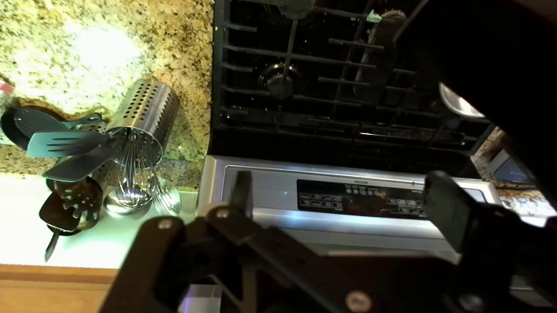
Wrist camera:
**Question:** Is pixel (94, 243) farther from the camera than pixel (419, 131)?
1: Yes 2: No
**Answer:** 2

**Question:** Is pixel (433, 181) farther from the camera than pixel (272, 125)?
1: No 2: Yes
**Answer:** 1

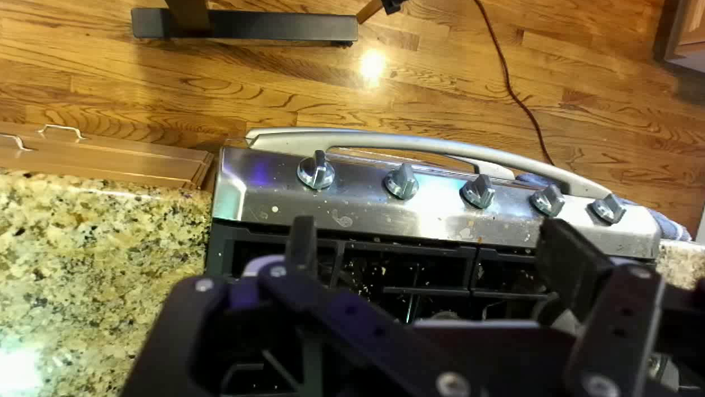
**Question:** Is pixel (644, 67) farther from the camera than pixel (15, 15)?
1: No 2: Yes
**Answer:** 2

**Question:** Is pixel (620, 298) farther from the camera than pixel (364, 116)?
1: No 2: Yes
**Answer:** 1

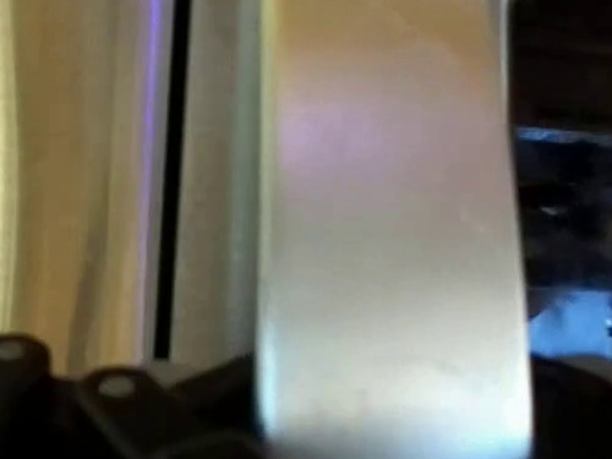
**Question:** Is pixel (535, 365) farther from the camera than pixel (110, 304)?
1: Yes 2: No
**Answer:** 2

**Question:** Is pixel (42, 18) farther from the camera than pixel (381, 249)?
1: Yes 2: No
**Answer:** 1

